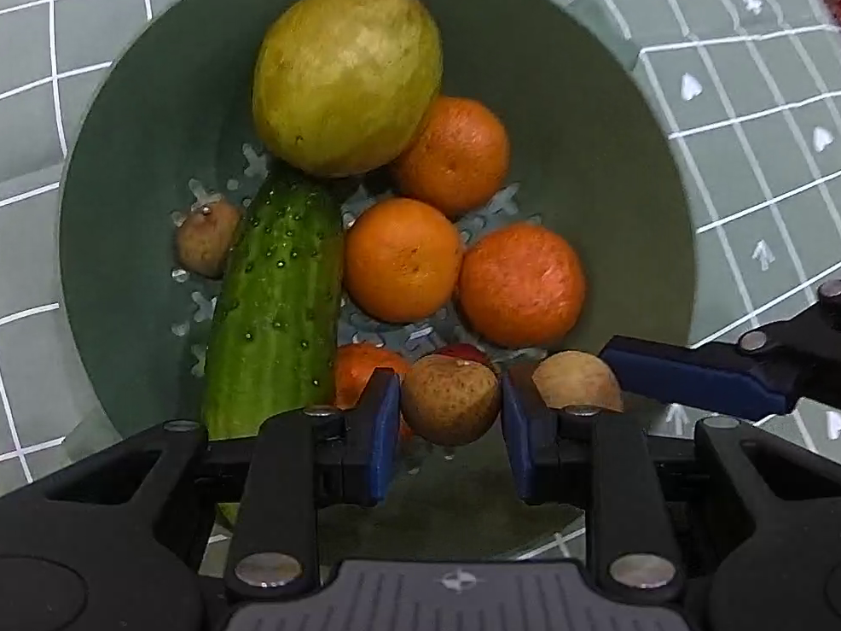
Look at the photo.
With a depth crop keeping only points closer than some threshold, which of the small brown round fruit at x=452, y=400 or the orange at x=523, y=284 could be kept while the other is removed?
the small brown round fruit

Suppose the green bowl at x=167, y=131 gets bumped rightward in the photo. Does that move it toward the centre?
yes

Suppose another picture is butted against this photo's right edge. Is the green bowl at x=167, y=131 nearer that shared border than the opposite edge?
no

If the gripper ignored the item closer to the image's top edge, which of the orange at x=523, y=284 or the small brown round fruit at x=452, y=400 would it pick?
the small brown round fruit

Adding atmospheric haze in post, where far objects fade toward gray, which of the small brown round fruit at x=452, y=400 or the orange at x=523, y=284 would keep more of its original color?
the small brown round fruit

